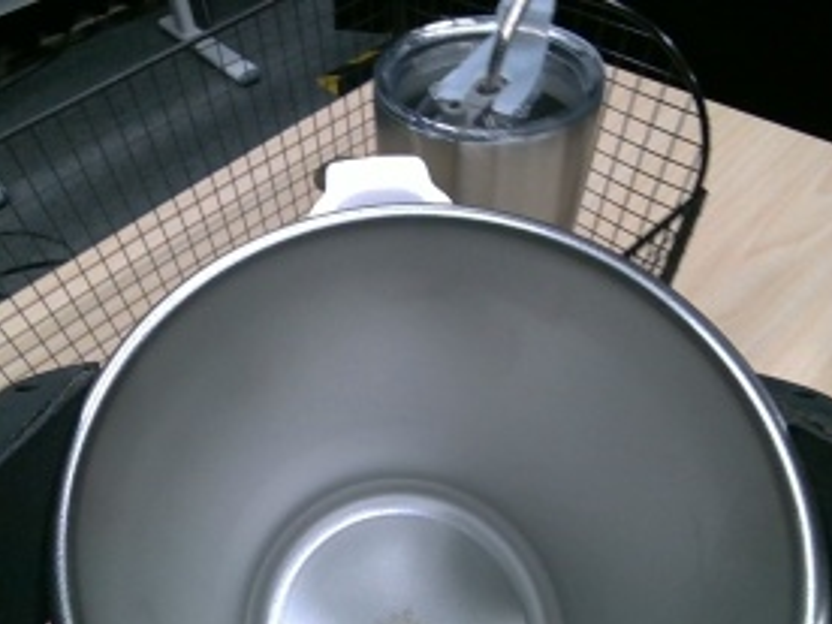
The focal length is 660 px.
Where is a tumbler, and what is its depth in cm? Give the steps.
Pixel: (492, 137)
Edge pixels: (374, 72), (598, 123)
Apparent size = √((598 − 374)² + (123 − 72)²) = 230 px
Actual size ≈ 8.4 cm
Distance = focal length × actual size ÷ apparent size = 660 × 8.4 ÷ 230 = 24.1 cm
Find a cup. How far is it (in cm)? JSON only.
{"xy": [432, 498], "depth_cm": 10.8}
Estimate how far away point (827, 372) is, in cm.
35.3
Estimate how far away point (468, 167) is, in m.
0.230
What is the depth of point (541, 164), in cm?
22.9
